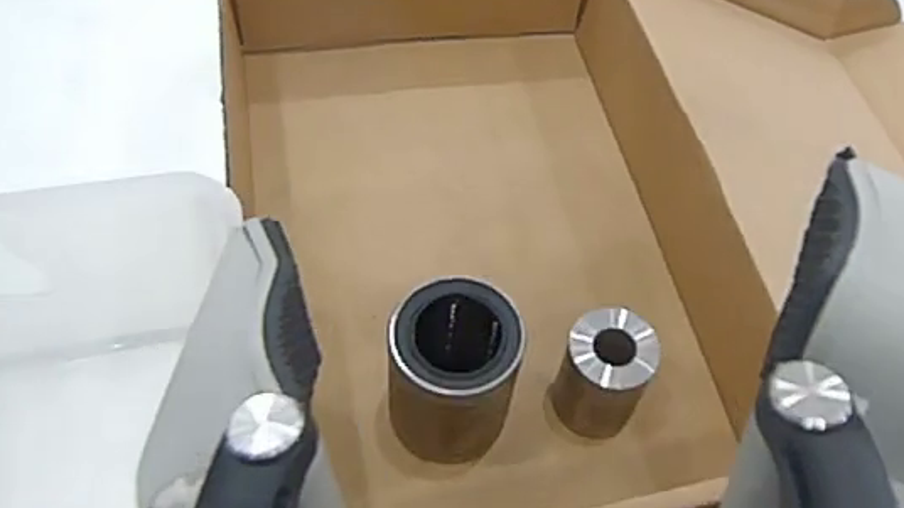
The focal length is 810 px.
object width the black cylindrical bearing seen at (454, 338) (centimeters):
4.6
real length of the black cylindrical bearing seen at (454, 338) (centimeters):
7.8
